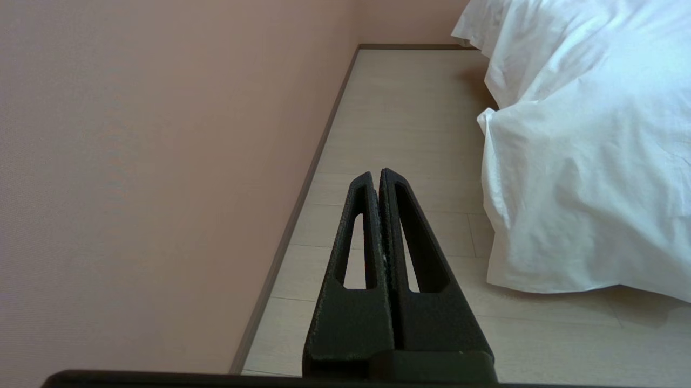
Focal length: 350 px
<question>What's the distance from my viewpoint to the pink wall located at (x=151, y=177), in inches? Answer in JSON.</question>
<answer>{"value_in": 18.0}</answer>
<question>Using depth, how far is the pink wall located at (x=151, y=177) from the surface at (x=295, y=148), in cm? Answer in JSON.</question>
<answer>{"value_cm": 69.1}</answer>
